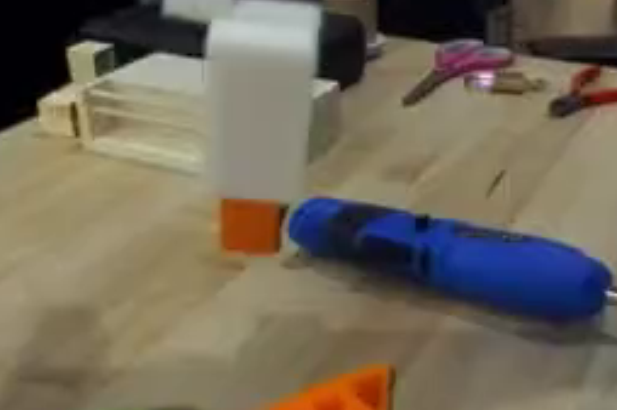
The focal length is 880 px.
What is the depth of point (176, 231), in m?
0.616
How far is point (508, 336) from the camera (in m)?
0.514
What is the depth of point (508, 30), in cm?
156.0
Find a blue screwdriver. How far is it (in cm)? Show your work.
Location: (525, 275)
Opposite edges: (461, 298), (475, 226)
Size in the image = sqrt((475 - 461)^2 + (298 - 226)^2) = 73 px
Real size ≈ 4.3 cm
Distance = focal length * real size / size in the image = 880 * 4.3 / 73 = 51.8 cm
